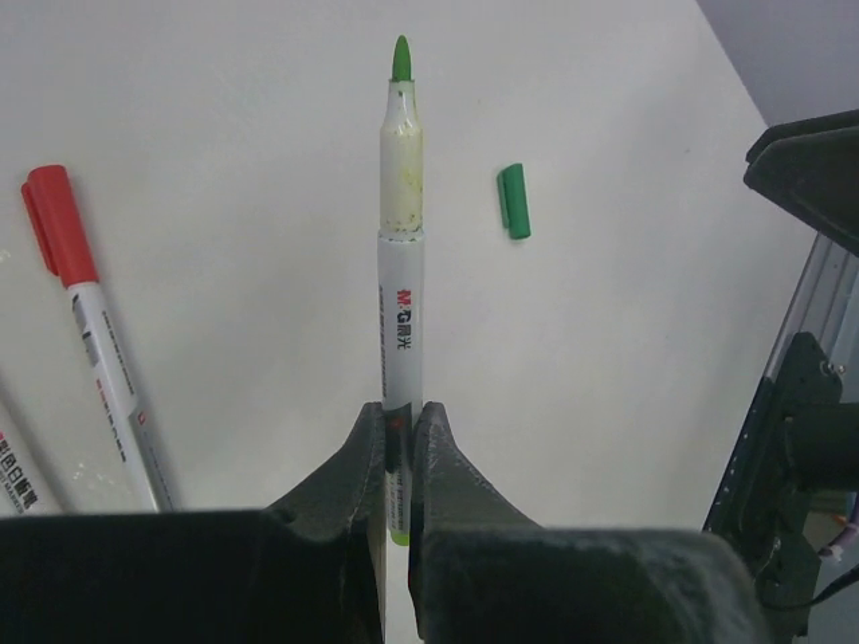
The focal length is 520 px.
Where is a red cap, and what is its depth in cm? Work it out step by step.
Position in the image: (48, 200)
Edges: (40, 168), (74, 284)
Apparent span = sqrt((74 - 40)^2 + (284 - 168)^2) = 121 px
True span: about 4.0 cm
Distance = focal length * true span / apparent span = 520 * 4.0 / 121 = 17.2 cm
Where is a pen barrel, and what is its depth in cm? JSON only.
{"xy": [126, 415], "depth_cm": 17.5}
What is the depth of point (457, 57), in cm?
29.2
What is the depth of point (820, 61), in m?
0.464
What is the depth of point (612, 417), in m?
0.313
